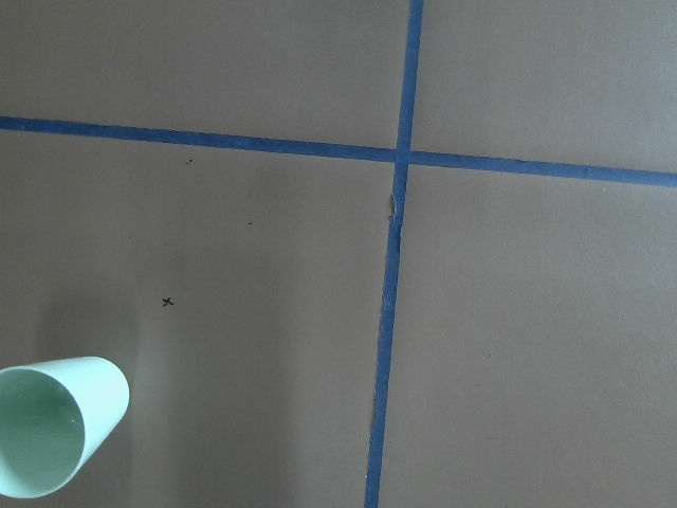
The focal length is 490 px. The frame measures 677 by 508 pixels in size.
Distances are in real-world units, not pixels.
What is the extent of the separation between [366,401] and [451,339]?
0.257ft

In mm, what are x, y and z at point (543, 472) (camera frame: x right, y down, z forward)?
(152, 164, 364)

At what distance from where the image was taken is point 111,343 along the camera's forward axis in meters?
0.365

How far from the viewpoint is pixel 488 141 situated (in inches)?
14.41

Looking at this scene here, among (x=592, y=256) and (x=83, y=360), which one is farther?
(x=592, y=256)

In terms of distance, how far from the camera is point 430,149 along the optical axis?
36.6 centimetres

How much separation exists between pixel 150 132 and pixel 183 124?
0.025 meters

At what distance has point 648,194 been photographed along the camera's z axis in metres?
0.366

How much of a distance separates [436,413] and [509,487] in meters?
0.078

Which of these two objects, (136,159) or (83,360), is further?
(136,159)

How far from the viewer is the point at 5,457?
11.84 inches

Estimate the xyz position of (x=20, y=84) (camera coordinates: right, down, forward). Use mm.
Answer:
(-241, -127, 367)

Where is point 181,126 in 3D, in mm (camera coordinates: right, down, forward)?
(-119, -94, 367)

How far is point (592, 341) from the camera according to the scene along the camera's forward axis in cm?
36.5

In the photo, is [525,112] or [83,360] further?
[525,112]

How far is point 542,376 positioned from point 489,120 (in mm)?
195

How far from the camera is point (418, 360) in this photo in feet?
1.197

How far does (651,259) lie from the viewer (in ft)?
1.199

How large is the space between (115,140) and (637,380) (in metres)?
0.430

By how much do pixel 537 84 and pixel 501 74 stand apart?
0.028 metres

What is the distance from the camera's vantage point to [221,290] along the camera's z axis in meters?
0.366
